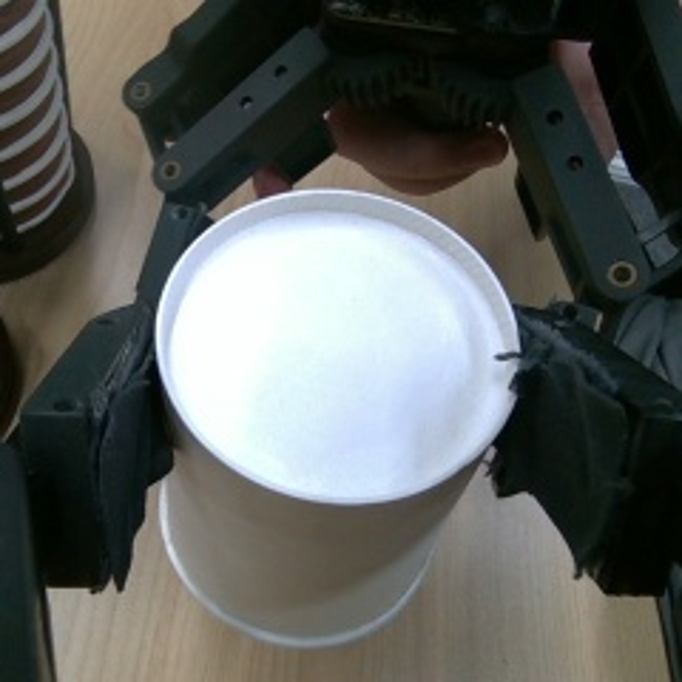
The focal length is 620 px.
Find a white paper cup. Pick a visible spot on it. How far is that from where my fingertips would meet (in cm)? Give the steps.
Where the fingertips would meet: pixel (319, 382), depth ~ 11.4 cm
White paper cup: pixel (339, 333), depth ~ 9.7 cm
Ahead = object depth - fingertip depth = 9.7 - 11.4 = -1.7 cm
Right of the fingertips ~ 0.2 cm
Down from the fingertips ~ -0.9 cm
Straight-line distance = sqrt(ahead**2 + right**2 + down**2) = sqrt((-1.7)**2 + 0.2**2 + (-0.9)**2) = 1.9 cm
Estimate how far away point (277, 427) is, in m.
0.088
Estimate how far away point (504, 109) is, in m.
0.134
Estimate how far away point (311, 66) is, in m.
0.138
